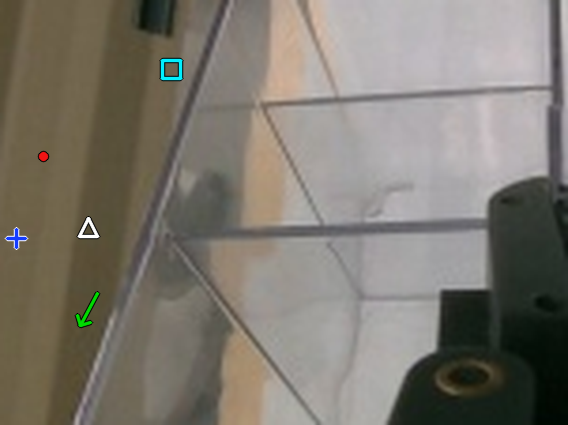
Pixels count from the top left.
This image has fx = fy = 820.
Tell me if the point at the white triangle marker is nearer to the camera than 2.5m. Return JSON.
{"value": true}
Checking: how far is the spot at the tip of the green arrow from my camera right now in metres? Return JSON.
{"value_m": 1.43}
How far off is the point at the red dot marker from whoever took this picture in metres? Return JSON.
{"value_m": 1.43}
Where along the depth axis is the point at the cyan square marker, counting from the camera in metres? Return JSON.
{"value_m": 1.57}
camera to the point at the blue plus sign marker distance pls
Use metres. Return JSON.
{"value_m": 1.40}
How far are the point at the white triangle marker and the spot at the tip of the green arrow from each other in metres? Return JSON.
{"value_m": 0.16}
